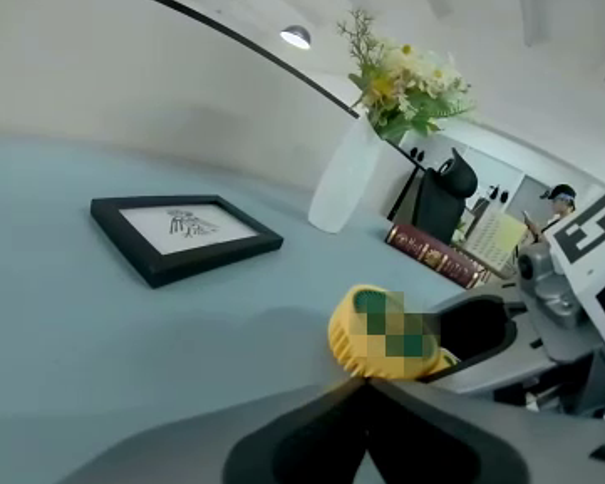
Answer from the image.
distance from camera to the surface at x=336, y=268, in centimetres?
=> Approx. 30.1 cm
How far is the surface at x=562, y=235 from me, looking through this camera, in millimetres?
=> Approx. 103 mm
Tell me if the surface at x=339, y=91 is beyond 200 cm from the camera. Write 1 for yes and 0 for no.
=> 1
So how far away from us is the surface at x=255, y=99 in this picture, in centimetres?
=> Approx. 48.3 cm
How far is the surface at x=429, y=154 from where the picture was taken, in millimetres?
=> Approx. 4374 mm
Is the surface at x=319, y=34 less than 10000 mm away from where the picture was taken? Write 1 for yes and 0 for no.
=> 1
